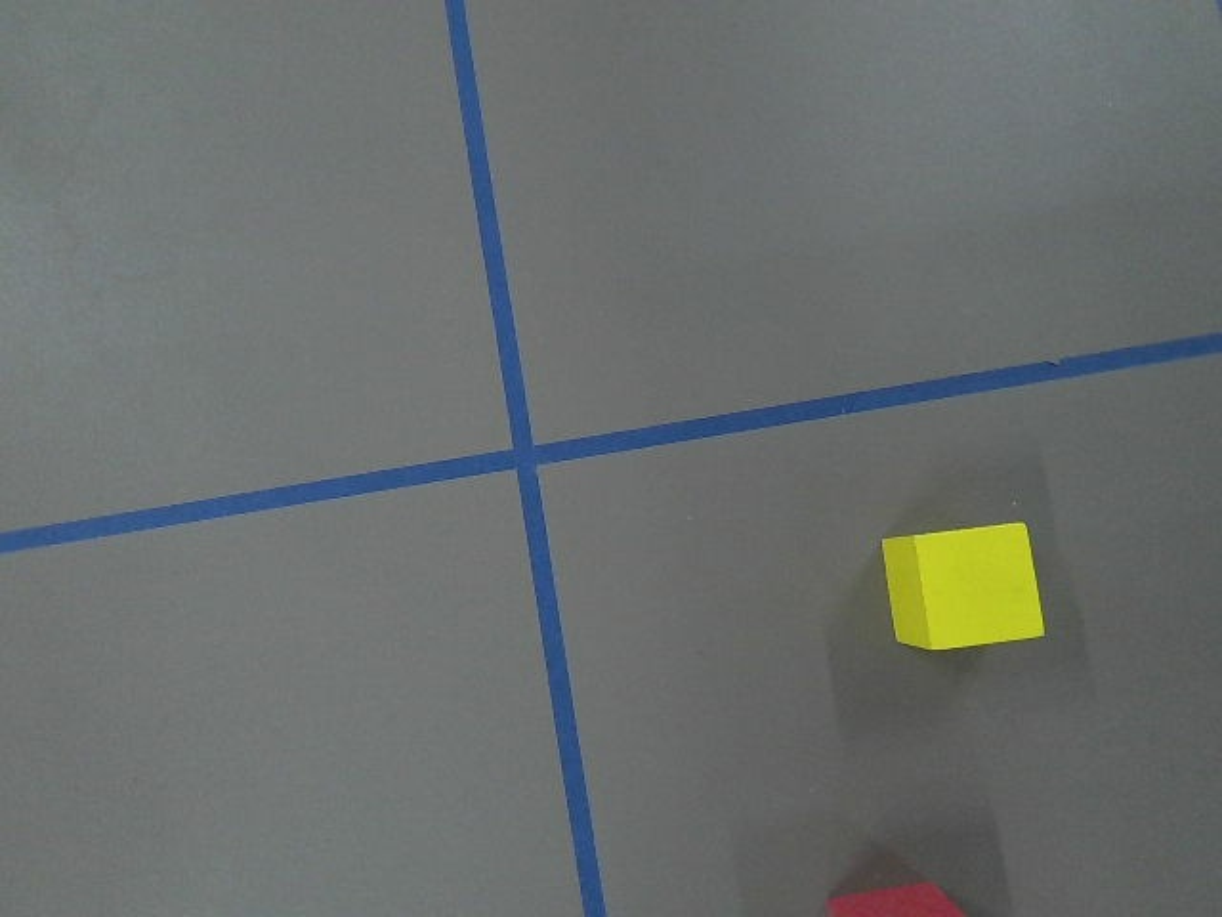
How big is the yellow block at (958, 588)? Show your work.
True span ≈ 6.3 cm
Edge pixels: (890, 597), (1034, 578)
Span in the image = √((1034 − 890)² + (597 − 578)²) = 145 px
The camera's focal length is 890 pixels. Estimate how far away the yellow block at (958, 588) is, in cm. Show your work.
Distance = focal length × true span ÷ span in the image = 890 × 6.3 ÷ 145 = 38.7 cm
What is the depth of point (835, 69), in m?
0.46
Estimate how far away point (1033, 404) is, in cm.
43.7
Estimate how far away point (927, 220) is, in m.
0.45
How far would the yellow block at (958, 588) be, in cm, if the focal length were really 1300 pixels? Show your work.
Distance = focal length × true span ÷ span in the image = 1300 × 6.3 ÷ 145 = 56.5 cm
